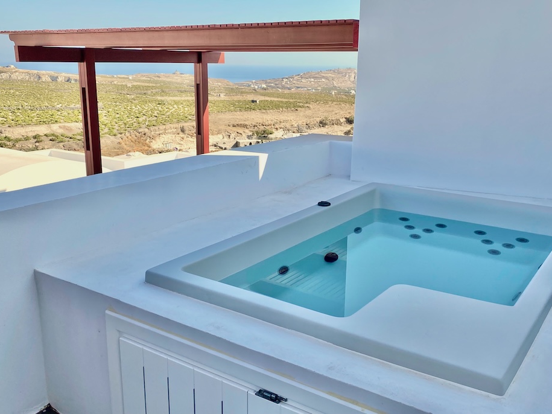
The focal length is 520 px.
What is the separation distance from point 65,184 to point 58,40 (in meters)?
4.56

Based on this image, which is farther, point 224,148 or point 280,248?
point 224,148

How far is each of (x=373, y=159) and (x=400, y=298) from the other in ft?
7.24

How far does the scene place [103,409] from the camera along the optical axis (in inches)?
72.8

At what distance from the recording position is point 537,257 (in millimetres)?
2738

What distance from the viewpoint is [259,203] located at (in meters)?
3.13

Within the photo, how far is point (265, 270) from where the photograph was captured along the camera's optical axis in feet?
7.82

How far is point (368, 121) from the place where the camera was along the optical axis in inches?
147

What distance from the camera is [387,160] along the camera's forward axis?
3720 mm

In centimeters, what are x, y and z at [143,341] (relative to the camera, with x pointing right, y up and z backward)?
(-42, -43, -165)

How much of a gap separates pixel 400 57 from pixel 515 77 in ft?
2.43

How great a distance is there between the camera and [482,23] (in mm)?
3224

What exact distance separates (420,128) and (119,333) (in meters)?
2.57

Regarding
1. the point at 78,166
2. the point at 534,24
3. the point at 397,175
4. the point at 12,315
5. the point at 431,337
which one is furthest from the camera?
the point at 78,166

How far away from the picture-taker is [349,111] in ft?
79.2

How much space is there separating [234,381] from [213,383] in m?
0.07

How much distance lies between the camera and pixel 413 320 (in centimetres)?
154

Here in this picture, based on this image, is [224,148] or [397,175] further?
[224,148]

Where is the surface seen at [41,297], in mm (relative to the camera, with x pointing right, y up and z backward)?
(-872, -337, -1931)

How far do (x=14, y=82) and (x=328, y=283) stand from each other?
26.6 metres

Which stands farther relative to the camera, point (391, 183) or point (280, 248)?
point (391, 183)

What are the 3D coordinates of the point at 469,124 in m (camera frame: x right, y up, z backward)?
(1.26, 0.54, -3.39)

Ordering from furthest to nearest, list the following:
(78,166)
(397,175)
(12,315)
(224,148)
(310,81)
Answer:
(310,81) > (224,148) > (78,166) > (397,175) > (12,315)
